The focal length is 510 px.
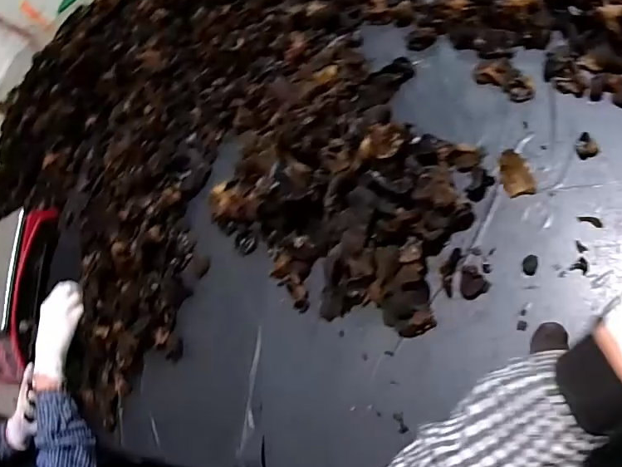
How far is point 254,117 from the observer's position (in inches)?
25.46

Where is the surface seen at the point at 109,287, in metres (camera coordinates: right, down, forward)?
(-0.297, 0.067, 0.690)

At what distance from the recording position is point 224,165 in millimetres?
697

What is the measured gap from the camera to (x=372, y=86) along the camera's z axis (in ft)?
1.929

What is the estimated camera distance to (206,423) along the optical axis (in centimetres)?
58.2

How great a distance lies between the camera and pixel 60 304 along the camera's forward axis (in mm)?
744

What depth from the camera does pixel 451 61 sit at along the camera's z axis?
56.2 centimetres

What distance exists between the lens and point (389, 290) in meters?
0.483

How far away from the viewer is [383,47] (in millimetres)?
630

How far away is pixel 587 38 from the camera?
1.497 feet

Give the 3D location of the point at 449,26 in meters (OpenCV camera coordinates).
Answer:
(0.147, -0.247, 0.555)
